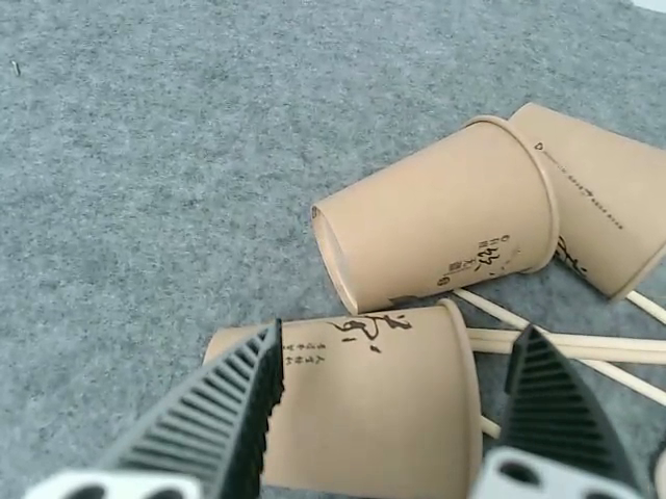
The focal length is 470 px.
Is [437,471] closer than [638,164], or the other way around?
[437,471]

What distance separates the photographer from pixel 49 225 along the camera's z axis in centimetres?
22.0

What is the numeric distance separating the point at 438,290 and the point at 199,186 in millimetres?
130

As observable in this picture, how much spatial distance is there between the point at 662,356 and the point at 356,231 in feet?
0.513

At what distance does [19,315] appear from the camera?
19.9 cm

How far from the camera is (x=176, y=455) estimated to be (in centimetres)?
8.1

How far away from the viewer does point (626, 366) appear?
0.702 feet

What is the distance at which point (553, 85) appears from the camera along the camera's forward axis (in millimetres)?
301

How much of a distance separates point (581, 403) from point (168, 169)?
21.2 cm

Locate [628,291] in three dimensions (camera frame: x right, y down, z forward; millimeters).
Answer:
(124, 17, 198)

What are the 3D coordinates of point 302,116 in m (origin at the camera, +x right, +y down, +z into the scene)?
(-0.016, -0.076, 0.269)

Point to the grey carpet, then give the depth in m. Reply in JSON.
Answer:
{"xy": [157, 156], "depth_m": 0.245}

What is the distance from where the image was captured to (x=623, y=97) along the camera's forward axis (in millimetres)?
302

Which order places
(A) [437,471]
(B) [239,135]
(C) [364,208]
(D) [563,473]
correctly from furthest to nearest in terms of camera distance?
1. (B) [239,135]
2. (C) [364,208]
3. (A) [437,471]
4. (D) [563,473]

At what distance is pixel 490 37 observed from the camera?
12.55 inches

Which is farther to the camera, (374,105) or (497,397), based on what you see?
(374,105)

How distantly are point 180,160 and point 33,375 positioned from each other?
0.120 meters

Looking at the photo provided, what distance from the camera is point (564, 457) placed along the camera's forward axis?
0.080 metres
